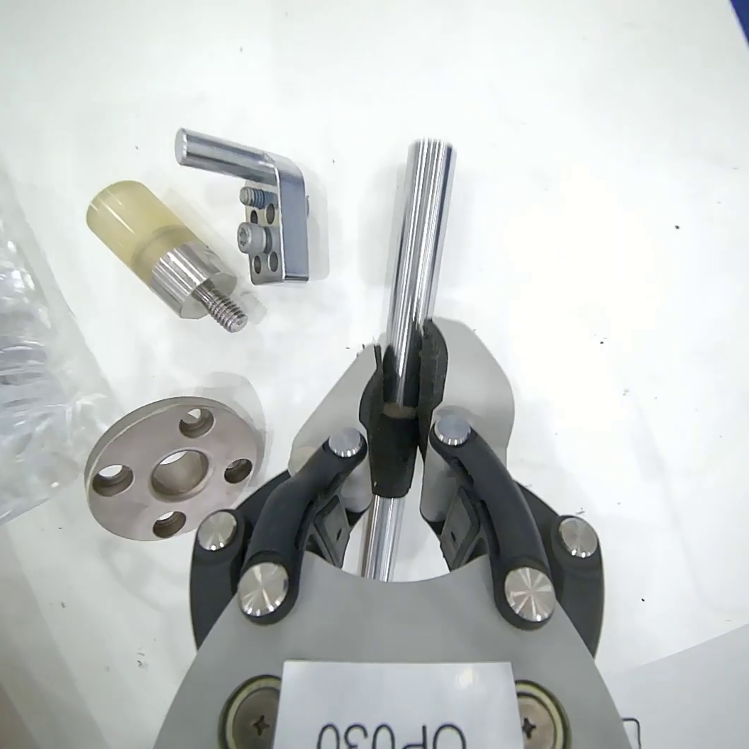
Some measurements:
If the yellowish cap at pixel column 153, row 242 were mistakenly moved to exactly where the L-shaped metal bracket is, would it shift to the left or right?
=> right
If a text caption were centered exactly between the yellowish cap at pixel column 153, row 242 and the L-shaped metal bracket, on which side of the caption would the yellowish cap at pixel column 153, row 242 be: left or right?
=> left
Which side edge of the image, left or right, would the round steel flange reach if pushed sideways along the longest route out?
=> right
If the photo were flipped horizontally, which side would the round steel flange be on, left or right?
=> right
